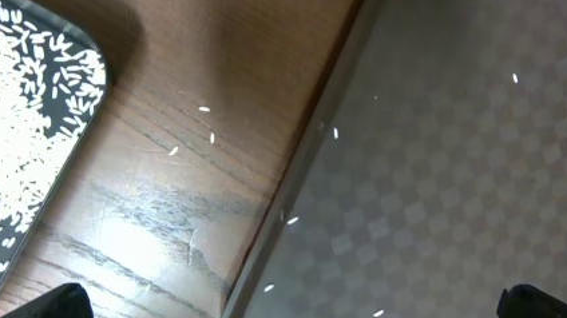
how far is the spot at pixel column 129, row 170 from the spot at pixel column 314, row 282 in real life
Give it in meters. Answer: 0.126
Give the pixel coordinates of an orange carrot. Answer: no orange carrot in view
